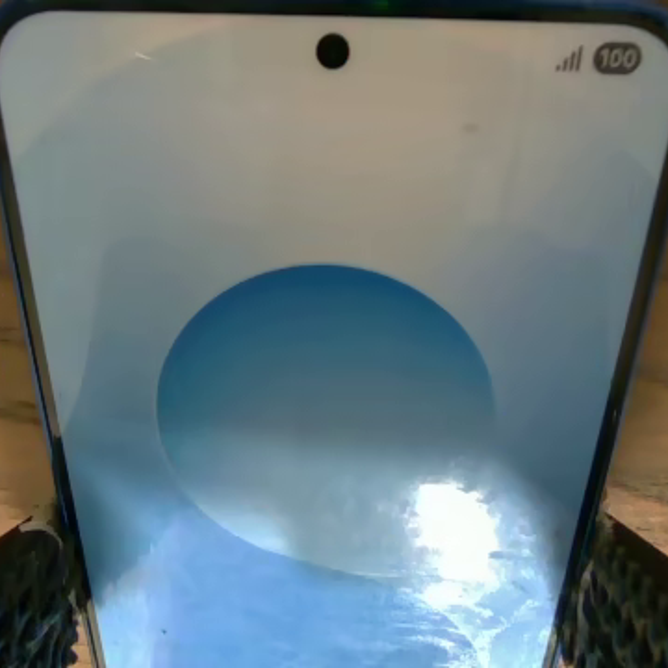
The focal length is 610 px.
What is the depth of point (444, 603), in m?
0.093
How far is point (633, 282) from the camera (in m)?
0.071
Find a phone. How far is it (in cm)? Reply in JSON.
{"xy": [338, 193], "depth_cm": 6.7}
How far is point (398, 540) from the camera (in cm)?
8.8
